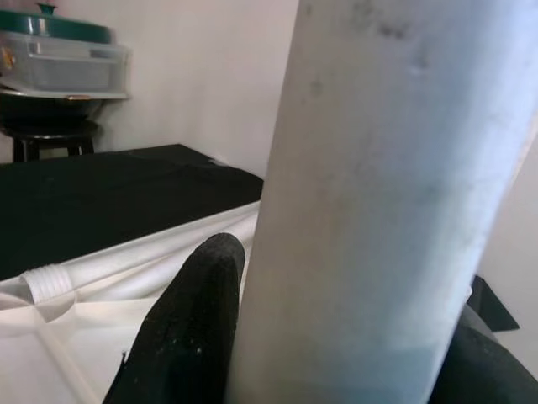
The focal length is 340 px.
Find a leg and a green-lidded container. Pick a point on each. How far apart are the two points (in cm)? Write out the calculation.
Leg: pixel (378, 203), depth ≈ 5.4 cm
Green-lidded container: pixel (59, 59), depth ≈ 85.6 cm
Offset in the image plane ≈ 66.7 cm
Depth offset = 85.6 − 5.4 = 80.2 cm
Total distance = √(offset in the image plane² + depth offset²) = √(66.7² + 80.2²) = 104.3 cm
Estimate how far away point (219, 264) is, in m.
0.08
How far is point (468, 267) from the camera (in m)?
0.06
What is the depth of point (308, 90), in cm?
5.5
